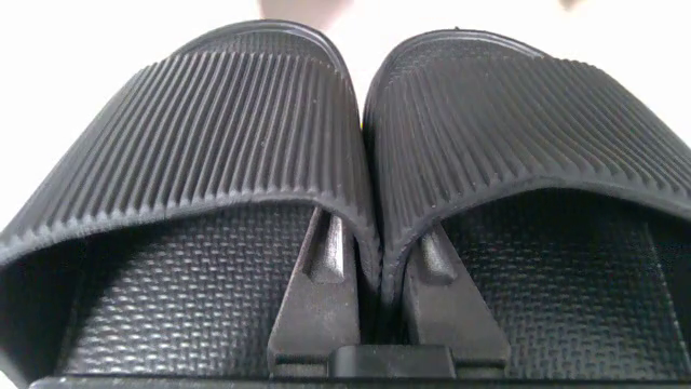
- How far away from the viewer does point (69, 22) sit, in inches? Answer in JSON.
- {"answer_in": 10.9}
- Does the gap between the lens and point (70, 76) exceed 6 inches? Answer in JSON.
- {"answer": true}
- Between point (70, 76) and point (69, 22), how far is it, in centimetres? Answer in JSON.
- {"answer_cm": 7.9}
